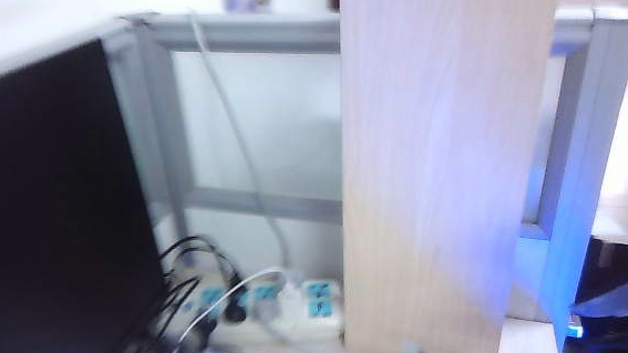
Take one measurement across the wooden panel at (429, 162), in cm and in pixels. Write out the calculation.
Physical span ≈ 19.9 cm
Opposite edges: (342, 162), (531, 162)
Apparent span = 531 − 342 = 189 px
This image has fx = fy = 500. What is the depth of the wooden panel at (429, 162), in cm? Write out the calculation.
Distance = focal length × physical span / apparent span = 500 × 19.9 / 189 = 52.6 cm
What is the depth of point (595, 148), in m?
0.61
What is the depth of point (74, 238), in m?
0.47
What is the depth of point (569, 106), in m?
0.60
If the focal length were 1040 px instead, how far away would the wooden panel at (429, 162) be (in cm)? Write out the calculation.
Distance = focal length × physical span / apparent span = 1040 × 19.9 / 189 = 109.5 cm
